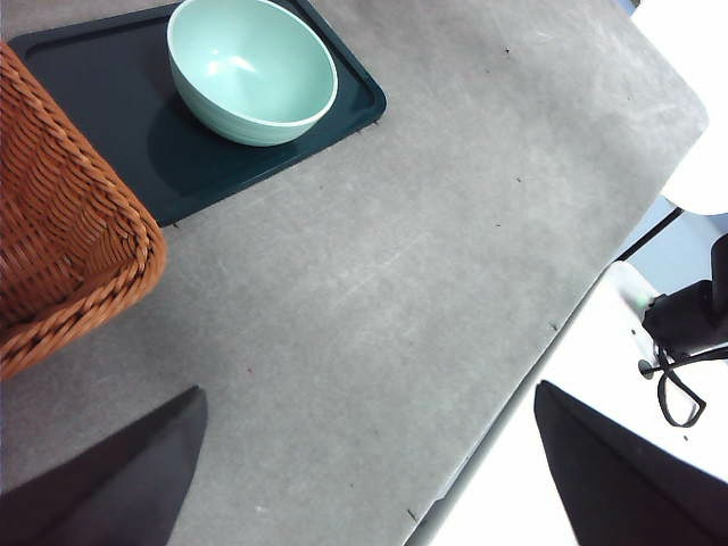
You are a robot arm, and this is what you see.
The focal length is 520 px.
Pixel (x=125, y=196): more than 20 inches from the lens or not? no
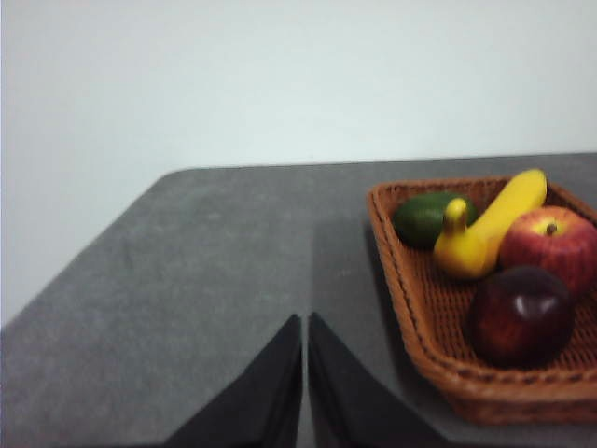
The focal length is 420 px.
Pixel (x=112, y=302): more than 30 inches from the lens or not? no
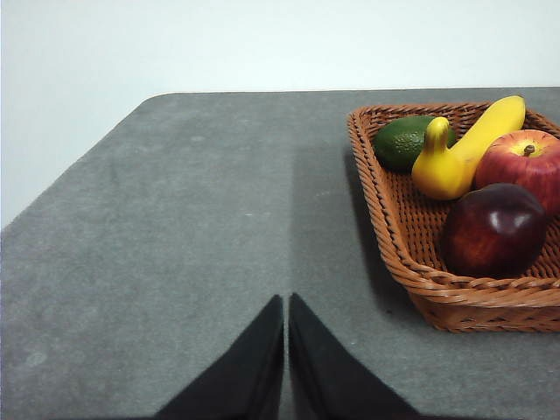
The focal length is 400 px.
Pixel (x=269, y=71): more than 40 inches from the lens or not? no
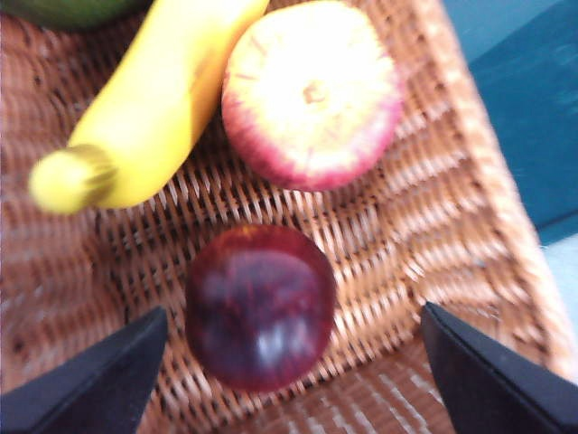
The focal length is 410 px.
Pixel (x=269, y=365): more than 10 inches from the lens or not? no
